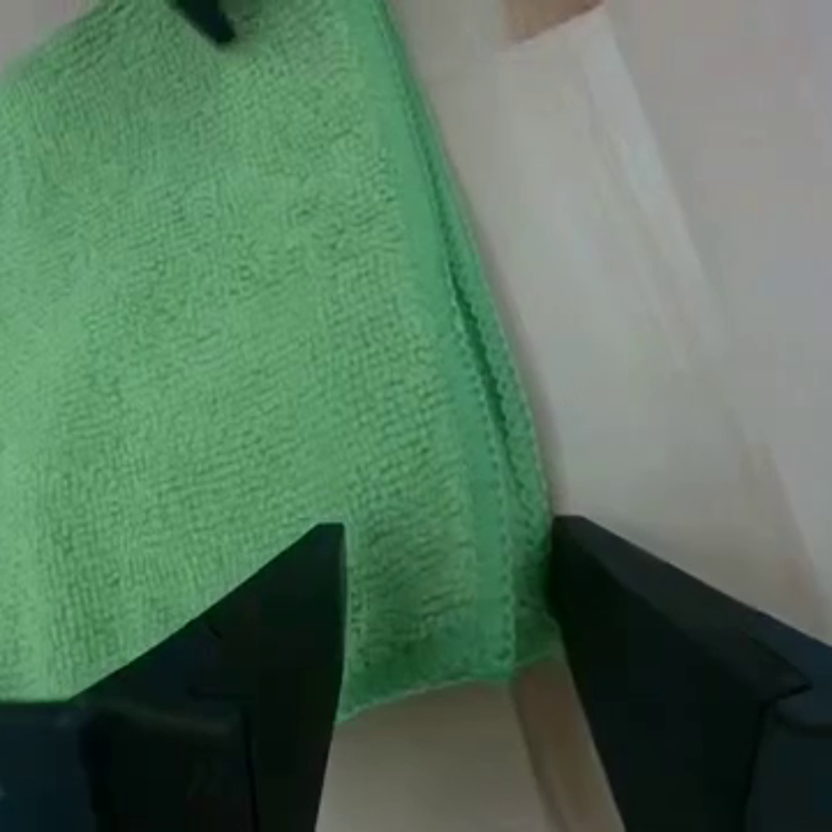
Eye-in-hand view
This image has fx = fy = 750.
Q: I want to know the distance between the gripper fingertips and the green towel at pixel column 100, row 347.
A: around 8.0 cm
